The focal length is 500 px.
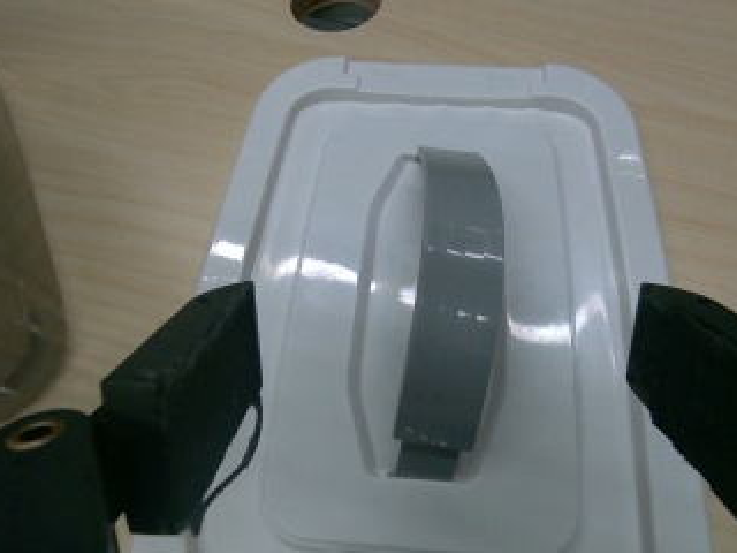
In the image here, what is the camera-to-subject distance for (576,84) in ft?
0.747

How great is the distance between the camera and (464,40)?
0.252 metres

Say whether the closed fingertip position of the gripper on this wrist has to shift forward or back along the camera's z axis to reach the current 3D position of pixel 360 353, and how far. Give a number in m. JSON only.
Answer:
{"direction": "forward", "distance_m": 0.071}

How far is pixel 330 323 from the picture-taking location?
18.9 cm

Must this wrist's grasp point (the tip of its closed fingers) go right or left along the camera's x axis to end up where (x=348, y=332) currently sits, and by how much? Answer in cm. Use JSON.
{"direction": "left", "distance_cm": 2.3}

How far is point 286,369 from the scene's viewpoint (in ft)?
0.599

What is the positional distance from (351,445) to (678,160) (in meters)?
0.181

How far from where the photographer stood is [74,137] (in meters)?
0.243

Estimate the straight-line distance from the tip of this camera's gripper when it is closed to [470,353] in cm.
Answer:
3.3

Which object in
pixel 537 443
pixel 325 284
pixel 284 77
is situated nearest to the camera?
pixel 537 443

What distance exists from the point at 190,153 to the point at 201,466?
0.187m

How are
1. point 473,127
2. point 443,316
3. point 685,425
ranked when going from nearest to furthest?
point 685,425 < point 443,316 < point 473,127

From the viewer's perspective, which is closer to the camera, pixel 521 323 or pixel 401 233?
pixel 521 323

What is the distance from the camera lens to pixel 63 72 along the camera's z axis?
26.5 centimetres

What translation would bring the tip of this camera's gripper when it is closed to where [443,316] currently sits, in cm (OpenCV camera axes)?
(0.5, 0.5, 2.7)

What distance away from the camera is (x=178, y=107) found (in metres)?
0.247

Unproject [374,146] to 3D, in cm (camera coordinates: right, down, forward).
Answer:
(0.3, -5.9, 22.5)

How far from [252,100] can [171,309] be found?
0.365 feet

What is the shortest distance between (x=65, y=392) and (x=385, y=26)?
0.732ft

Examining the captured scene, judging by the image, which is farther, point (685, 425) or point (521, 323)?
point (521, 323)

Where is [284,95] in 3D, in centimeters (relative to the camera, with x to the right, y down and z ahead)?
(-4.0, -8.7, 24.3)

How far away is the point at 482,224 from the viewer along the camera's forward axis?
149 mm

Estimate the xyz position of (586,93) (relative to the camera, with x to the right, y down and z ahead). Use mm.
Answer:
(101, -85, 225)

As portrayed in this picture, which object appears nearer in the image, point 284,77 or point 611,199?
point 611,199

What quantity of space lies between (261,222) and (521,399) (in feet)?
0.406

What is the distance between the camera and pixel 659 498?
14.3 centimetres

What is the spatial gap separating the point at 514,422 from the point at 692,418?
3.69 inches
